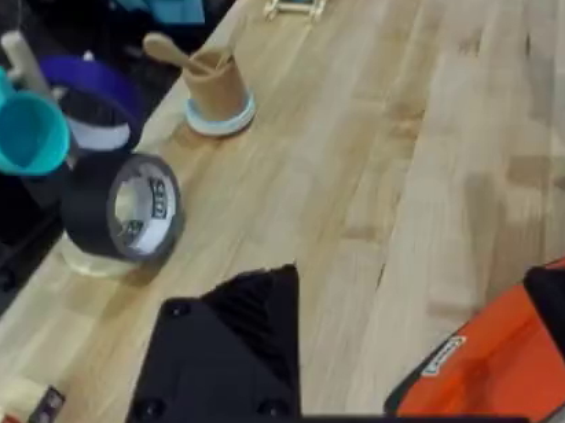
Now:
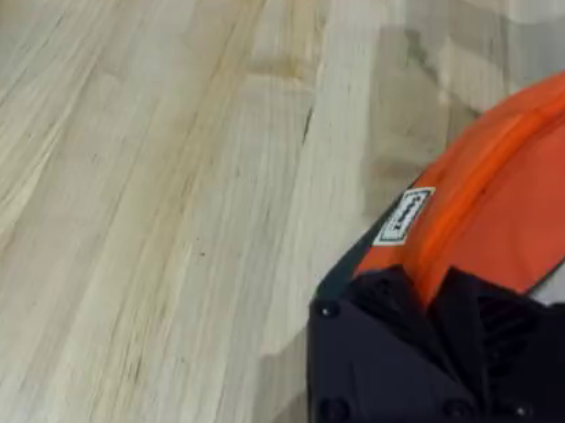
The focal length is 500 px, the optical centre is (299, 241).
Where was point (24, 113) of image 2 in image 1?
[200, 269]
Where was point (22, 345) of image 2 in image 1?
hidden
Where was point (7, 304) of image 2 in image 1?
hidden
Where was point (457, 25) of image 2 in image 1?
[504, 196]
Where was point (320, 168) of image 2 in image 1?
[387, 308]
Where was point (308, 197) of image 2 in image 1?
[377, 329]
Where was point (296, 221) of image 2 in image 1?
[367, 347]
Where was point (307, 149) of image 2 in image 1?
[379, 294]
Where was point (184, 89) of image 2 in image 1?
[298, 251]
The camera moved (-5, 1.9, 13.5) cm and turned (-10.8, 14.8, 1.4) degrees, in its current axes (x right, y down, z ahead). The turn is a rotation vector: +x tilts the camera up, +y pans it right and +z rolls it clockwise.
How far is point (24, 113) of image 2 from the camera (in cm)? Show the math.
Match in image 1: (200, 269)
Lens distortion: small
Corrected for the turn = (200, 269) rotated by (10.8, -14.8, -1.4) degrees = (53, 176)
Shift in y = 176 - 113 = 63 px
Pixels from centre = 176 - 241 = -65 px
Depth = (focal length * move down - pixels from centre * move ahead) / shift = (500 * 1.9 - (-65) * 13.5) / 63 = (950 - (-877.5)) / 63 = 1827.5 / 63 = 29.0 cm
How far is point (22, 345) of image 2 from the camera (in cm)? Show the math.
Match in image 1: hidden, so can't triangulate
Estimated depth ~ 23.4 cm
